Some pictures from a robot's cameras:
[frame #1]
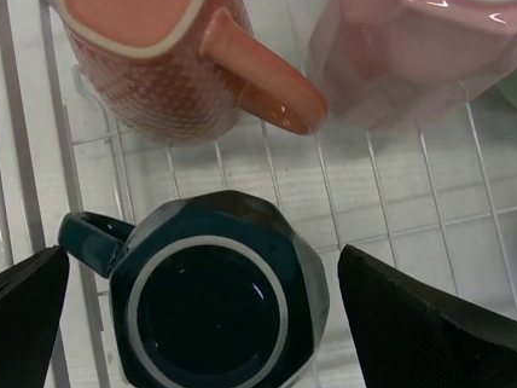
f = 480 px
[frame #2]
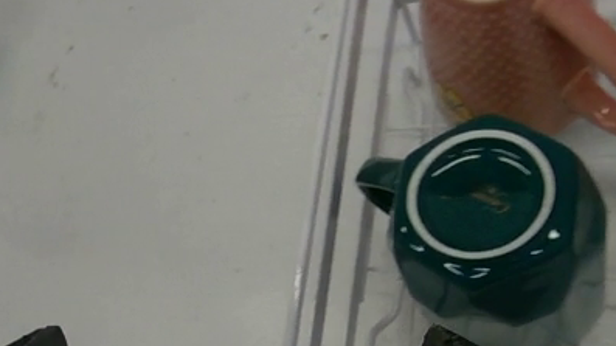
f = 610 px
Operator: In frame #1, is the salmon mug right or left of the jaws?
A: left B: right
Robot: A
